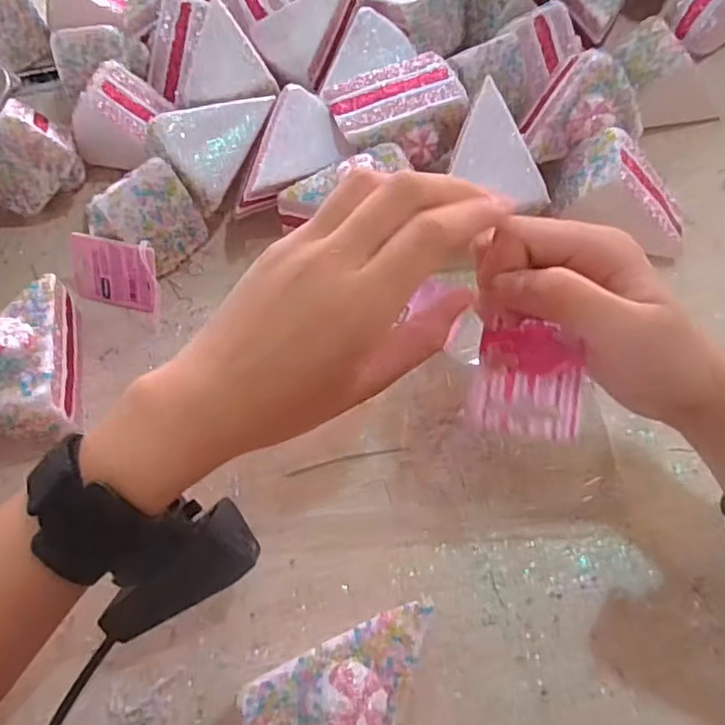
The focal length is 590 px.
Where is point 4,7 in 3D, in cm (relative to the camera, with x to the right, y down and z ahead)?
(-29.4, -29.2, 44.4)

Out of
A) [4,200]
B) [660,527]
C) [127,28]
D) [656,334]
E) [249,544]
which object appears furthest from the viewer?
[127,28]

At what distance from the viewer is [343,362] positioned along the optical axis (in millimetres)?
219

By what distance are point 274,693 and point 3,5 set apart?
53.4 cm

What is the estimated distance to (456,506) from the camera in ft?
1.078

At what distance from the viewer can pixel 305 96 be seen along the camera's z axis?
373 mm

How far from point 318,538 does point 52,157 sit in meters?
0.298

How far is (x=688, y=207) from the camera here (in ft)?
1.400

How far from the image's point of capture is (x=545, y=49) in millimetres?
427

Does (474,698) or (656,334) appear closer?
(656,334)

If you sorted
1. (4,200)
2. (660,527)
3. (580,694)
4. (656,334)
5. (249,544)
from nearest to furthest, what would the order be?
(656,334)
(249,544)
(580,694)
(660,527)
(4,200)

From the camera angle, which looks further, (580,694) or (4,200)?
(4,200)

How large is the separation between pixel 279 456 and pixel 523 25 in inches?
13.73

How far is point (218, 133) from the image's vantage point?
366 millimetres

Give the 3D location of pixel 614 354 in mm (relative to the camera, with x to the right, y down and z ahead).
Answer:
(101, -5, 247)

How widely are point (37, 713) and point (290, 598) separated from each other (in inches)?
4.97

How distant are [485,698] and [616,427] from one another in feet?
0.520

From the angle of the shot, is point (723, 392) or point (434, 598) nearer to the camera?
point (723, 392)

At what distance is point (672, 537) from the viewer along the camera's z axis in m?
0.326

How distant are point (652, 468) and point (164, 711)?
0.912ft

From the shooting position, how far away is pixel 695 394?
25.1 cm

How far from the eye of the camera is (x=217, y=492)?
0.325 meters

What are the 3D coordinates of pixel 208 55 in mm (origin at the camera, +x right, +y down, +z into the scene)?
(-111, -221, 401)
